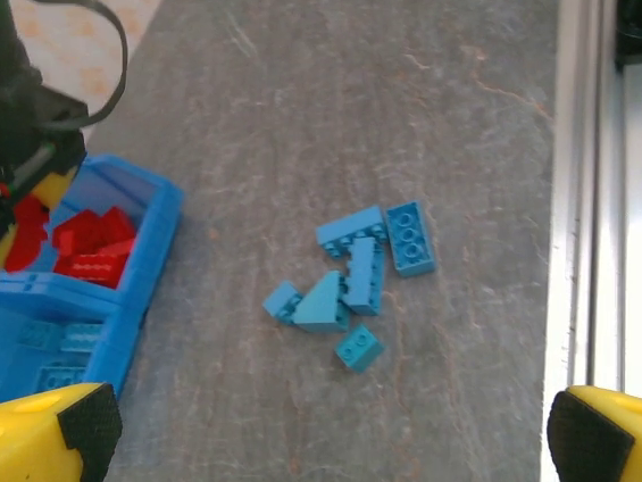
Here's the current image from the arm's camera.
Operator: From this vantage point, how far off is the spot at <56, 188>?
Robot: 30.2 centimetres or so.
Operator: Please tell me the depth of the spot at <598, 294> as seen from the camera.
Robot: Around 33.5 centimetres.
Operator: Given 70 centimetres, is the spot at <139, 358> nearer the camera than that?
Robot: Yes
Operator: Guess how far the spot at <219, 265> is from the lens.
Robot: The camera is 50.2 centimetres from the spot at <219, 265>.
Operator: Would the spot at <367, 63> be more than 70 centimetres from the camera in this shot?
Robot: No
